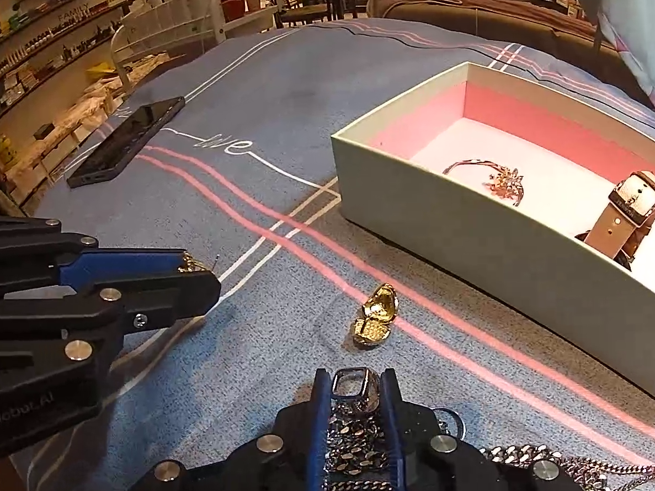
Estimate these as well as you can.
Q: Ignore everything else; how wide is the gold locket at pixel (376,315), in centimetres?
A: Around 1.5 cm
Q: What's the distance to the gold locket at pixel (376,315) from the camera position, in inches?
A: Around 5.6 in
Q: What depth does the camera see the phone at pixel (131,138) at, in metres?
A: Around 0.268 m
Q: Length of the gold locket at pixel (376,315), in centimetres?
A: Around 2.9 cm
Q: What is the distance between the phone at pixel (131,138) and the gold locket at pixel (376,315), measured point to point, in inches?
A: Around 12.5 in
